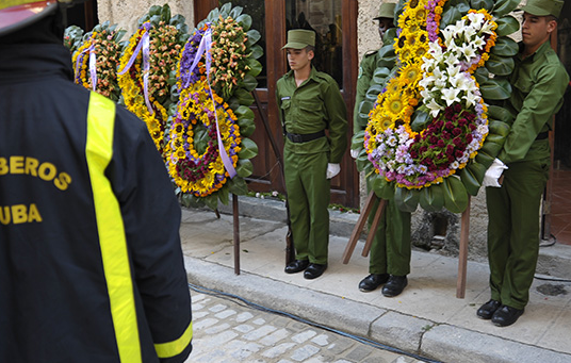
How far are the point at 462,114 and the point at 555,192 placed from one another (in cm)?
418

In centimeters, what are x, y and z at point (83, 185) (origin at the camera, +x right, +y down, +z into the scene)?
(-52, 1, 166)

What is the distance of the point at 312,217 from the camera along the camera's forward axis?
537 centimetres

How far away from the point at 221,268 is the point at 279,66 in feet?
8.51

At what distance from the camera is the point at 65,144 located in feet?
5.41

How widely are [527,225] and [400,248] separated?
1.01m

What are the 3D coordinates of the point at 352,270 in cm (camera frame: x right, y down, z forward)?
(58, 78, 544)

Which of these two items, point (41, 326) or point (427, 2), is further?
point (427, 2)

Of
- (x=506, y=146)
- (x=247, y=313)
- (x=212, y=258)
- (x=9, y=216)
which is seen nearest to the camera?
(x=9, y=216)

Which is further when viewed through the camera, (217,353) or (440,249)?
(440,249)

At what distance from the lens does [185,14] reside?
25.4ft

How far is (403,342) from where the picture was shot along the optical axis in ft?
13.6

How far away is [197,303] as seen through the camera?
5.23 m

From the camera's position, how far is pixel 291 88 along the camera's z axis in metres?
5.40

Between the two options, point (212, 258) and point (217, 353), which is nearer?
point (217, 353)

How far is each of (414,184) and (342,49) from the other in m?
2.81

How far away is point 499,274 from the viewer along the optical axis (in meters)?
4.37

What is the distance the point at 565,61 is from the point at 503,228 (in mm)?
6362

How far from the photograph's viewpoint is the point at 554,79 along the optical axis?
12.7 ft

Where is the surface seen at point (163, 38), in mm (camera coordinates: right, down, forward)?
(-1175, -1380, 6100)

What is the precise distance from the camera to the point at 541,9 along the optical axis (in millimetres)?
3915

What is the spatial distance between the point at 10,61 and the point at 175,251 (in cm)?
67

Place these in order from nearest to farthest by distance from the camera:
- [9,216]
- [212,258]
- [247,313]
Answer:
[9,216], [247,313], [212,258]
